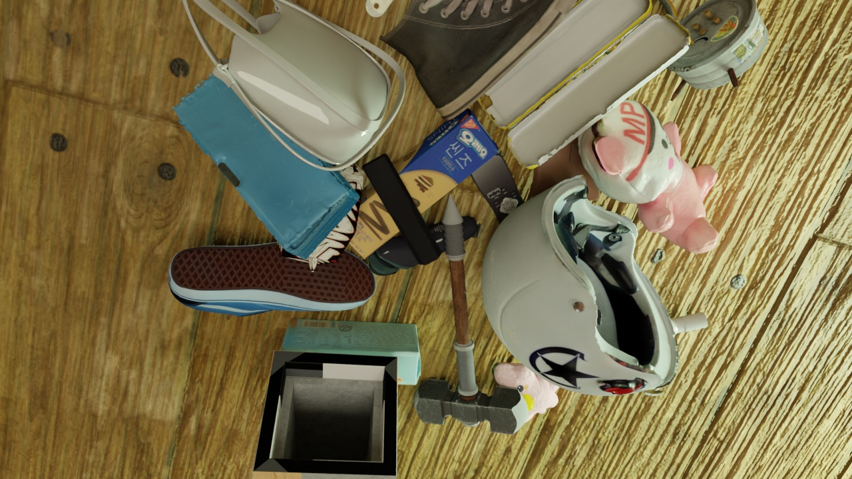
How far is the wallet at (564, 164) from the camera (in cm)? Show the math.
Edge pixels: (529, 194), (599, 194)
Actual size ≈ 8.5 cm
Size in pixels = 599 - 529 = 70 px
Focal length ≈ 610 px
Depth = focal length × actual size / size in pixels = 610 × 8.5 / 70 = 74.1 cm
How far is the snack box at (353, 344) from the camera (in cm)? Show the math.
Edge pixels: (281, 347), (420, 354)
Actual size ≈ 17.8 cm
Size in pixels = √((420 - 281)² + (354 - 347)²) = 139 px
Depth = focal length × actual size / size in pixels = 610 × 17.8 / 139 = 78.1 cm
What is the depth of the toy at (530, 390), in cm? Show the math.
Edge pixels: (502, 362), (543, 413)
Actual size ≈ 9.0 cm
Size in pixels = √((543 - 502)² + (413 - 362)²) = 65 px
Depth = focal length × actual size / size in pixels = 610 × 9.0 / 65 = 84.5 cm
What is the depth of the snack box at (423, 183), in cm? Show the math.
Edge pixels: (349, 244), (486, 132)
Actual size ≈ 20.8 cm
Size in pixels = √((486 - 349)² + (244 - 132)²) = 177 px
Depth = focal length × actual size / size in pixels = 610 × 20.8 / 177 = 71.7 cm
